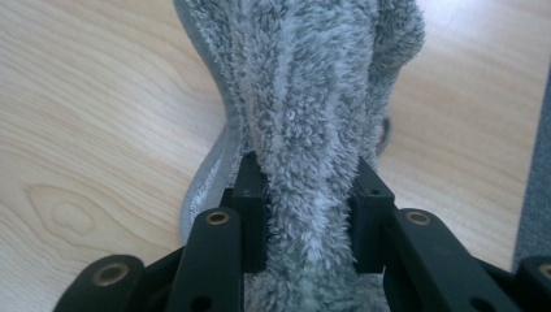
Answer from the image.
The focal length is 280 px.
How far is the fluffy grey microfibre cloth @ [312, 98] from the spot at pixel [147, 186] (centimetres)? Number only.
11.3
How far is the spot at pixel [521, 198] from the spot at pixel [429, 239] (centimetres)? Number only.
12.9
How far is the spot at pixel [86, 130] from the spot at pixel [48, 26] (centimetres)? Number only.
9.5
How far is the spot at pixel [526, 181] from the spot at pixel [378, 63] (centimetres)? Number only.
12.3
